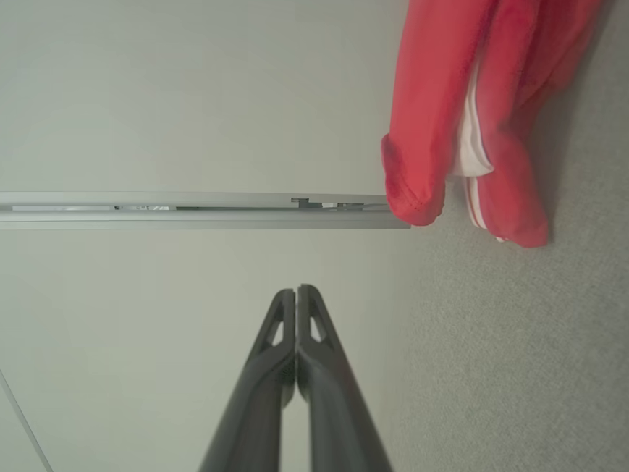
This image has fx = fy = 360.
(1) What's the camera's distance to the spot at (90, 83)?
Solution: The spot at (90, 83) has a depth from the camera of 618 mm.
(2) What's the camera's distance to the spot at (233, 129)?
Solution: The spot at (233, 129) has a depth from the camera of 652 mm.
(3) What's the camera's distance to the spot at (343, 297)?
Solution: The spot at (343, 297) has a depth from the camera of 776 mm.
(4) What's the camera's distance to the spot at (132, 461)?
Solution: The spot at (132, 461) has a depth from the camera of 888 mm.
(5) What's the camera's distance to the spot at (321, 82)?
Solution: The spot at (321, 82) has a depth from the camera of 635 mm.
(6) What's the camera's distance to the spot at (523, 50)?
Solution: The spot at (523, 50) has a depth from the camera of 189 mm.
